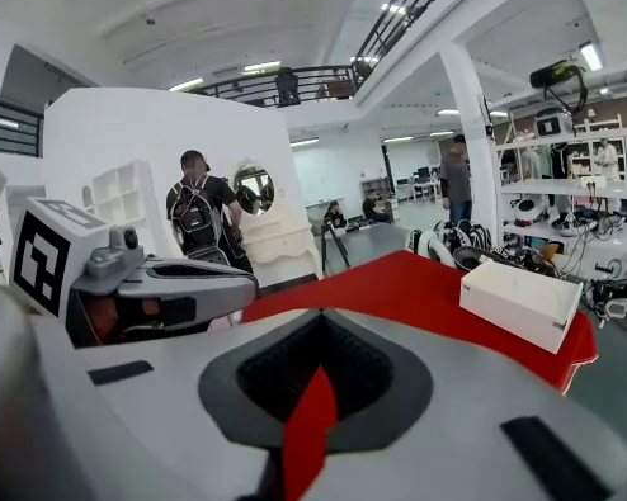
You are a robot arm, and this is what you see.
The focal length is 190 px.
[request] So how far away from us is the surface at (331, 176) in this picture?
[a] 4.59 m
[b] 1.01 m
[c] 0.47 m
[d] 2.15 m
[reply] a
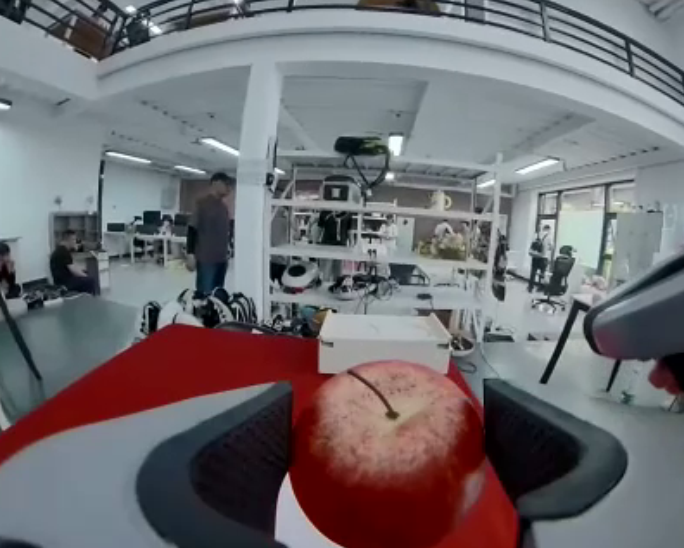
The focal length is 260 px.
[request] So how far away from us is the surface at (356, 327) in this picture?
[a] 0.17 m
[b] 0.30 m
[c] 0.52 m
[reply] c
